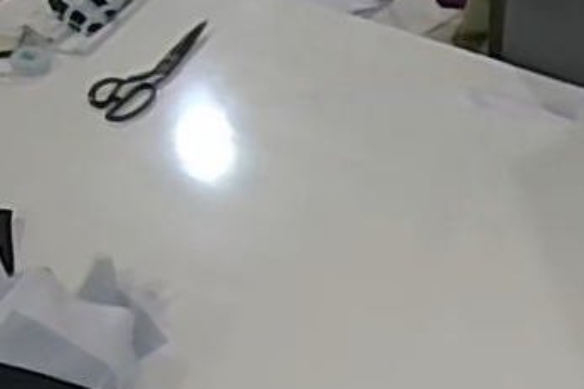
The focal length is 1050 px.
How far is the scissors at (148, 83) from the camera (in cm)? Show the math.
Opposite edges: (87, 94), (208, 25)
Physical size across the line of sight ≈ 17.3 cm
Size in the image = √((208 - 87)² + (94 - 25)²) = 139 px
Depth = focal length × physical size / size in the image = 1050 × 17.3 / 139 = 130.7 cm
